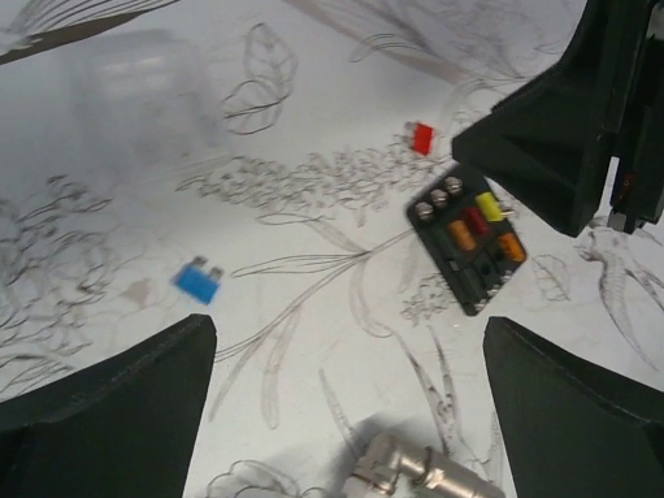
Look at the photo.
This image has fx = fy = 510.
Q1. How far is the spot at pixel 257,382 from where the picture was taken in centimetres?
A1. 26.3

Q2. How far is the spot at pixel 598,16 from where the picture was taken in centimetres?
A2. 15.6

Q3. How far is the spot at pixel 102,238 from where the picture was taken in centimetres?
A3. 23.5

Q4. How far is the spot at pixel 568,256 from where the picture was taken in centimetres?
A4. 38.5

Q5. How far is the spot at pixel 660,190 from where the picture was taken in centimetres?
A5. 17.5

